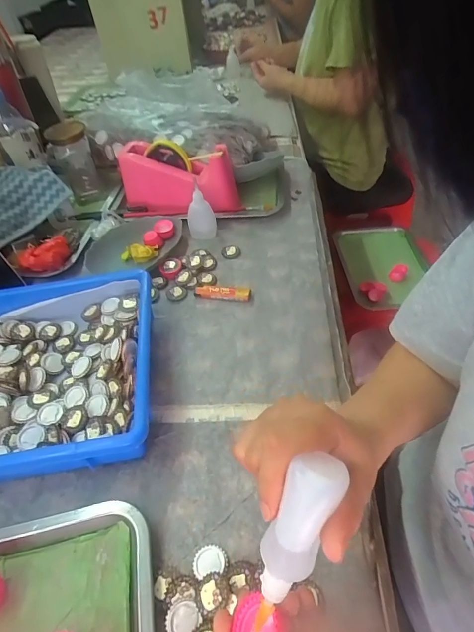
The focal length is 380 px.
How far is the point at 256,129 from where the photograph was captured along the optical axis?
0.774 metres

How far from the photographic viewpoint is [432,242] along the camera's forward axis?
69.22 inches

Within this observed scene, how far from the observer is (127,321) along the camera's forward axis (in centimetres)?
46.5

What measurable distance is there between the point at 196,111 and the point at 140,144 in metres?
0.188

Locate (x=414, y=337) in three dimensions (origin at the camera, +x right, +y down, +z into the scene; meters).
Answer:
(0.162, 0.020, 0.352)

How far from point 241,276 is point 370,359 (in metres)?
0.663

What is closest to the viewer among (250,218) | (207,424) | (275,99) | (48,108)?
(207,424)

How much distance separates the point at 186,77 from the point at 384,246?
0.651m

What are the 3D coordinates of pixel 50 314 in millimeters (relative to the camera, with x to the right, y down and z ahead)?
(-249, -2, 513)

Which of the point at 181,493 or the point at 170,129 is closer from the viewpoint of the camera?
the point at 181,493

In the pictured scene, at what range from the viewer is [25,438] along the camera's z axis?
1.271 ft

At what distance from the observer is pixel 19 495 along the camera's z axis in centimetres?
37.3

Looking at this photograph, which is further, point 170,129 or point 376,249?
point 376,249

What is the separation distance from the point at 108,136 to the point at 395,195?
89.6 centimetres

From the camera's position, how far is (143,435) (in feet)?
1.142

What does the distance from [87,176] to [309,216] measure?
399mm

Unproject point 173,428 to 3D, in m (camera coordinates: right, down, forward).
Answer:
(-0.067, 0.119, 0.408)

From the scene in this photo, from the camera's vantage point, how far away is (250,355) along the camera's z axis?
462 mm

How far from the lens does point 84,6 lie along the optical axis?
1368 millimetres

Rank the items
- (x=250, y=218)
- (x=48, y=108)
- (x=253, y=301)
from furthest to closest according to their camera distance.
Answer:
(x=48, y=108)
(x=250, y=218)
(x=253, y=301)

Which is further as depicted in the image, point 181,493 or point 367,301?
point 367,301

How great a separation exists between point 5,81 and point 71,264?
0.378 m

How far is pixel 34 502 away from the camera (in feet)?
1.207
